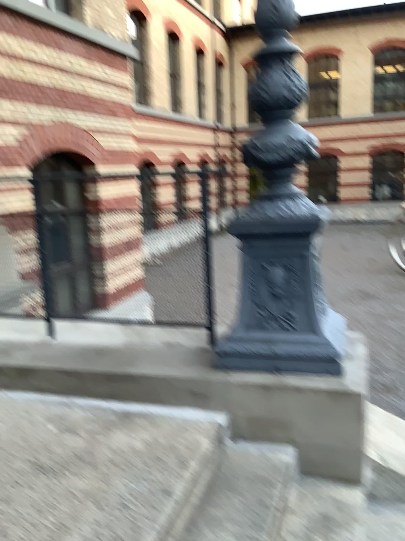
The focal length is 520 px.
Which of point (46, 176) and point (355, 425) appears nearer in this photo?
point (355, 425)

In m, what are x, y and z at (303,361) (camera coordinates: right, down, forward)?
(0.48, 0.43, 2.50)

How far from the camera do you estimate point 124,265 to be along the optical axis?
121 inches

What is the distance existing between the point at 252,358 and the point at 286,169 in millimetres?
942

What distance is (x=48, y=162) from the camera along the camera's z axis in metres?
3.06

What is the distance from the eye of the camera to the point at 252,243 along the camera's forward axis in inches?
102

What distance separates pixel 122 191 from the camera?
2968 millimetres

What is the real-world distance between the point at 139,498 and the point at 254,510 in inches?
17.9

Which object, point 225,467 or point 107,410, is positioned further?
point 107,410

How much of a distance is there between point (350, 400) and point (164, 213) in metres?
1.37

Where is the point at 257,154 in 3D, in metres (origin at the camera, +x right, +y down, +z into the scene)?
(0.26, -0.56, 2.50)

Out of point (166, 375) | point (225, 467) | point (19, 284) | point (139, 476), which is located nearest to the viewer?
point (139, 476)

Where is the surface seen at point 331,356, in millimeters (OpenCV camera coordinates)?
(610, 406, 2485)

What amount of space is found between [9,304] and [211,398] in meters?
1.57

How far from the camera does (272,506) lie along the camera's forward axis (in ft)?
6.78

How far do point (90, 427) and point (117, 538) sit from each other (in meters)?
0.76

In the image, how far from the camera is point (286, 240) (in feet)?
8.36

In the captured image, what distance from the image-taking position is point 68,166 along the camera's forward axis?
3.05m

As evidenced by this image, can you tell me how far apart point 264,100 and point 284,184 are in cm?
41

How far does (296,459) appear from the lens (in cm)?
249

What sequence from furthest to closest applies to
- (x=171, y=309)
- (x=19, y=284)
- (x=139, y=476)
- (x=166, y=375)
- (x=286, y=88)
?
(x=19, y=284) > (x=171, y=309) > (x=166, y=375) > (x=286, y=88) > (x=139, y=476)

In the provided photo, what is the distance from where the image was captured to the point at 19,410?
261 cm
